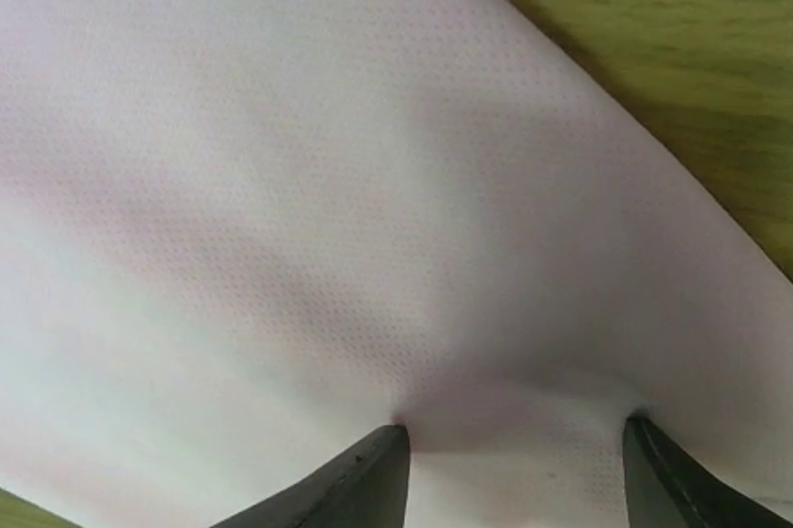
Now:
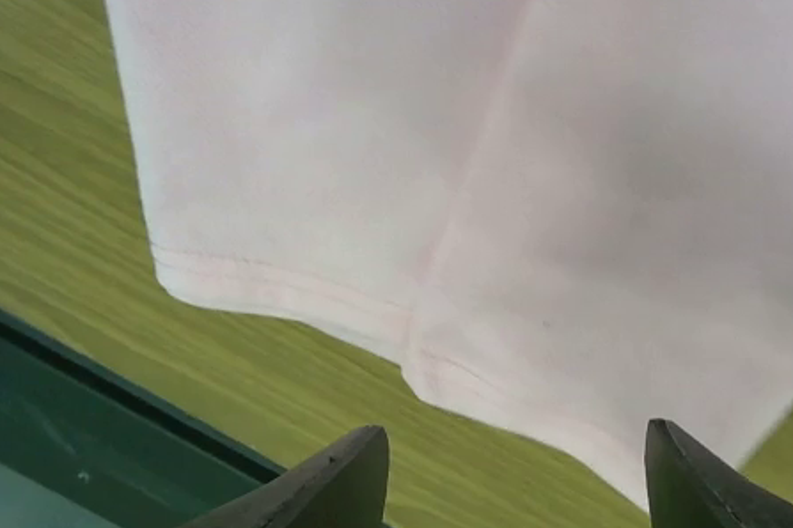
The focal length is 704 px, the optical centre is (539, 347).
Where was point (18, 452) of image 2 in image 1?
out of view
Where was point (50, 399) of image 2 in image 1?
out of view
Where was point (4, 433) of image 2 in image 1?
out of view
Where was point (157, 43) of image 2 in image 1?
out of view
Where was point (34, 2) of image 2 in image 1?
out of view
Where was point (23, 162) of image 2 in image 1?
out of view
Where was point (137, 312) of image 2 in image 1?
out of view
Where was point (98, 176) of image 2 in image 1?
out of view
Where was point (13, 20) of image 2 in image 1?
out of view
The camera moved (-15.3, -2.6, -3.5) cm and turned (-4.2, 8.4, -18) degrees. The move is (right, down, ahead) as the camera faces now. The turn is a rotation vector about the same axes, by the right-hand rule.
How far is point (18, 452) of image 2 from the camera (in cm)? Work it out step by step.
In image 1: out of view, so can't triangulate
Depth ≈ 38.9 cm
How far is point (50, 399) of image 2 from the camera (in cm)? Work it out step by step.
In image 1: out of view, so can't triangulate
Depth ≈ 33.9 cm
